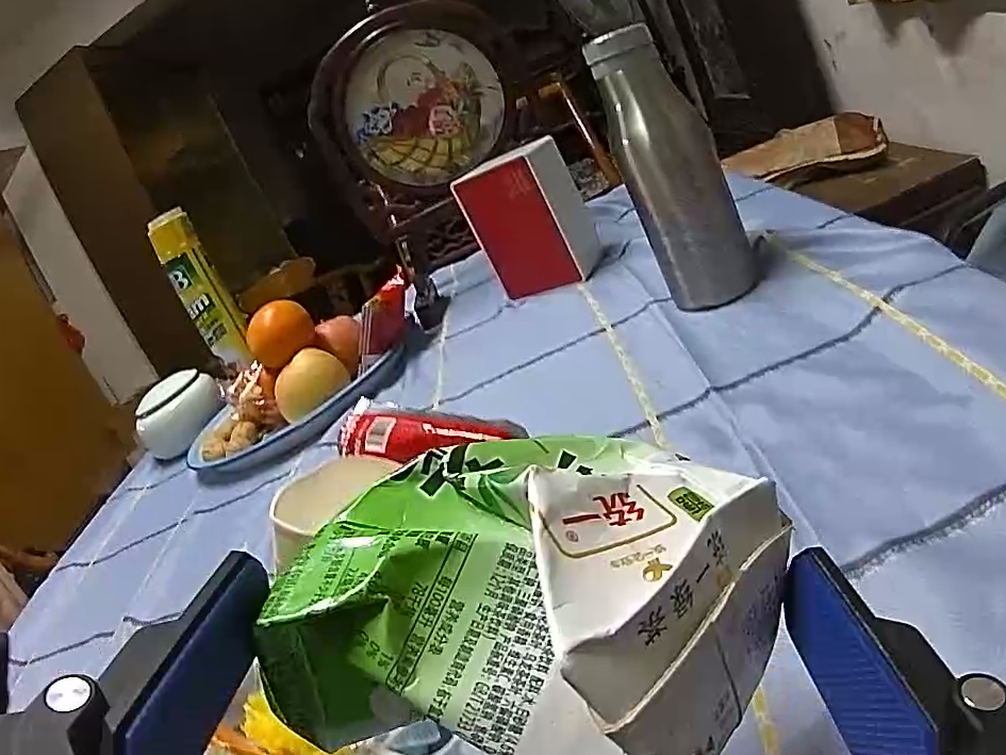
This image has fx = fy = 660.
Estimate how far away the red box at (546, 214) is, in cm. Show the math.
Real size ≈ 11.8 cm
Opposite edges: (483, 249), (582, 195)
Apparent size = sqrt((582 - 483)^2 + (249 - 195)^2) = 113 px
Distance from the camera = focal length * real size / apparent size = 660 * 11.8 / 113 = 68.9 cm
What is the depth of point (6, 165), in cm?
199.6
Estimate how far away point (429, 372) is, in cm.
62.8
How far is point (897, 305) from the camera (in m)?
0.338
